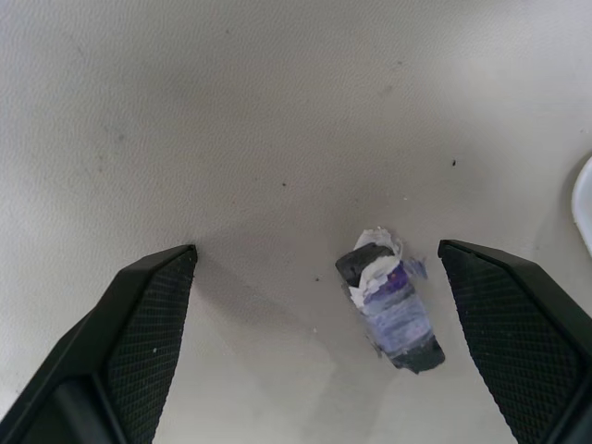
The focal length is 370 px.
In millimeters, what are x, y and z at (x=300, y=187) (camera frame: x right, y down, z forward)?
(3, -10, 102)

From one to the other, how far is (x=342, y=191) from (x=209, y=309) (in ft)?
0.170

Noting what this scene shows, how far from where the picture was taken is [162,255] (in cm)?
8.4

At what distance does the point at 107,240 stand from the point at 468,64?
0.110m

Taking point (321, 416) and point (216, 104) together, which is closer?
point (216, 104)

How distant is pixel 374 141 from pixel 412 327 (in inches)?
2.04

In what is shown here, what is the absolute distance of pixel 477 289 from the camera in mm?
83

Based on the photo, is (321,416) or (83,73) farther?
(321,416)

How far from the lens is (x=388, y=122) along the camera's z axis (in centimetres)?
10.0

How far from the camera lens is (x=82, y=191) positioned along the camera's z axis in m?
0.093

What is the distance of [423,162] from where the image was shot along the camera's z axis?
0.342 ft

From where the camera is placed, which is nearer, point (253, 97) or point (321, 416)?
point (253, 97)

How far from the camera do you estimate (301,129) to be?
0.097 m

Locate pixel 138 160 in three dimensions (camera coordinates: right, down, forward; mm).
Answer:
(-39, -16, 93)

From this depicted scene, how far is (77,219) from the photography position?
3.75 inches

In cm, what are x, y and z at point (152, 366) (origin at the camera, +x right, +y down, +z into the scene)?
(-2.7, 2.9, 7.1)

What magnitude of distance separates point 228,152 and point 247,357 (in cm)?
6.4

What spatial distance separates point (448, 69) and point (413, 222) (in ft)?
0.142

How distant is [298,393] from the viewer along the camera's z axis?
0.400ft

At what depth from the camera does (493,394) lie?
0.077 meters

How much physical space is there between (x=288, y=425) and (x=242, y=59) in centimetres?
11.6
